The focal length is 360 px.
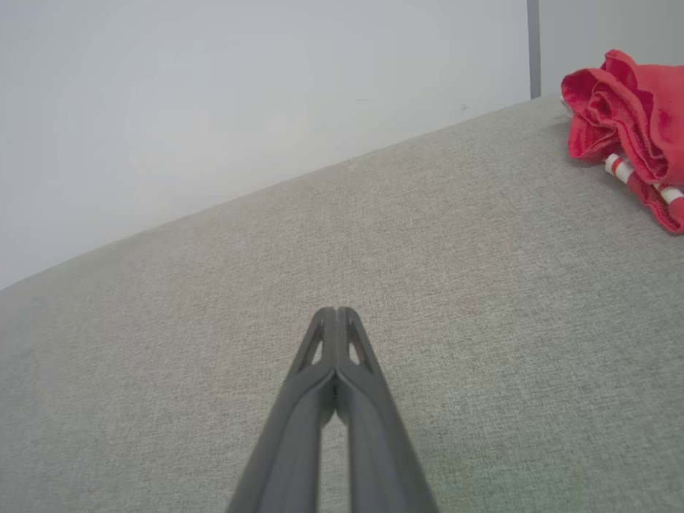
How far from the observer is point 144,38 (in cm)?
49.7

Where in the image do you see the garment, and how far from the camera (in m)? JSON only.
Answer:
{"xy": [675, 132], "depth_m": 0.198}

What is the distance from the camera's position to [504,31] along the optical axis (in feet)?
1.647

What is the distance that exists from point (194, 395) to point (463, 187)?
235mm

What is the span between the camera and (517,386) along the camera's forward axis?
157 mm

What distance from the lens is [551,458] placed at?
5.32 inches

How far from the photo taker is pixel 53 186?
605 mm

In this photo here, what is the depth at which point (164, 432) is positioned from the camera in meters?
0.201

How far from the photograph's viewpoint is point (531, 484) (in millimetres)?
132

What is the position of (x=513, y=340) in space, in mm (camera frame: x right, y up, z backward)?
(81, -40, -172)

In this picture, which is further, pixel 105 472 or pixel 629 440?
pixel 105 472

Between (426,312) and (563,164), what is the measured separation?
0.532 feet

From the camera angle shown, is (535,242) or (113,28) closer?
(535,242)

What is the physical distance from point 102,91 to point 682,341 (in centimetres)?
70.6

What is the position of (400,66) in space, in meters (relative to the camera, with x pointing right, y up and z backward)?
(0.086, 0.280, -0.529)

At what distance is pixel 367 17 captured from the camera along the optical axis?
1.613 feet

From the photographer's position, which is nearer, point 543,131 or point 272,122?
point 543,131

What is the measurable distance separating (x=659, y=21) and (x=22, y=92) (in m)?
0.969
